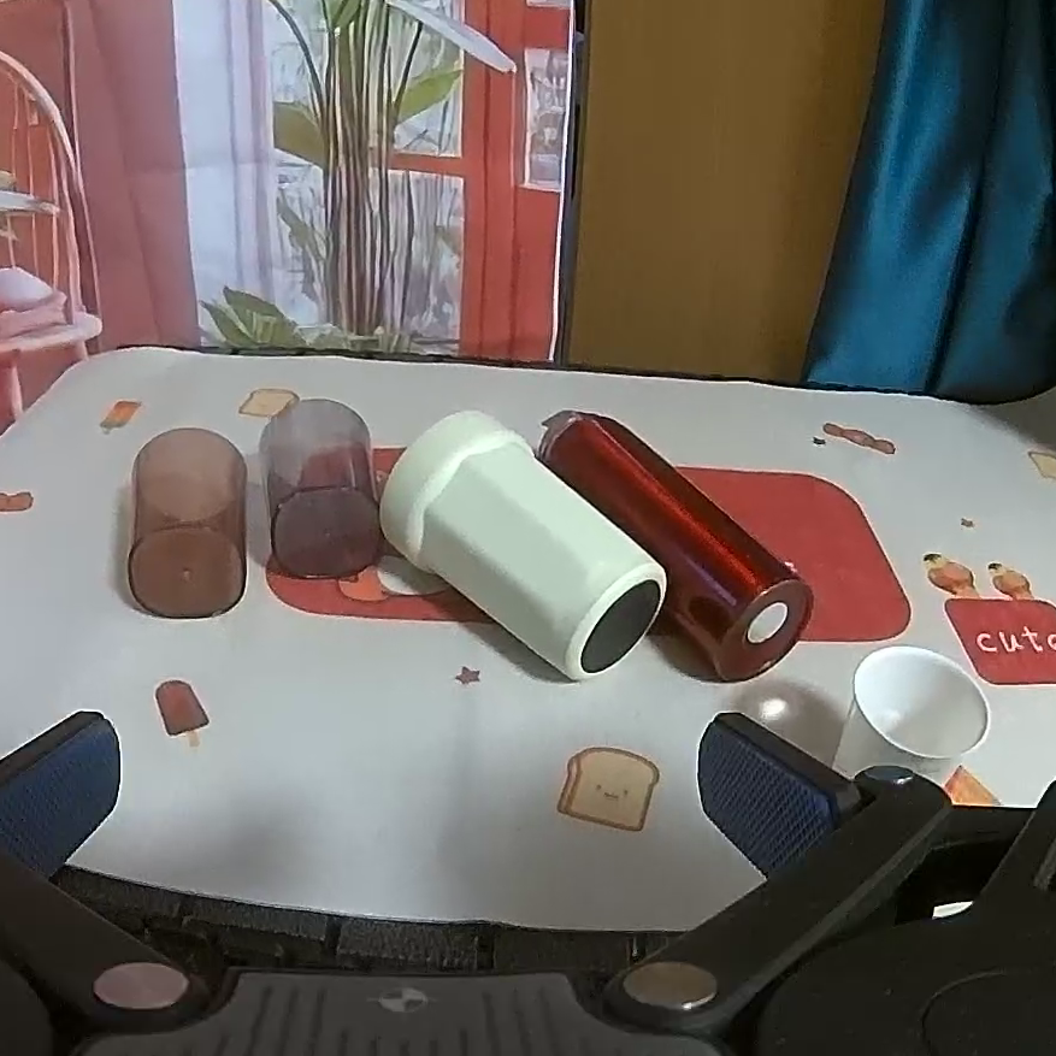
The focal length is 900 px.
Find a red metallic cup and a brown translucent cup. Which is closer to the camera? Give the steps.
Red metallic cup: pixel (738, 602), depth: about 40.9 cm
Brown translucent cup: pixel (190, 477), depth: about 48.1 cm
Compare the depths: 40.9 < 48.1
Closer: red metallic cup
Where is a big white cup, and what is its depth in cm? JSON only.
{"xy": [919, 715], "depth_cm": 35.2}
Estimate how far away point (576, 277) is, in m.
0.917
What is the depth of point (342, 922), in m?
0.325
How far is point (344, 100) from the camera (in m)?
0.816
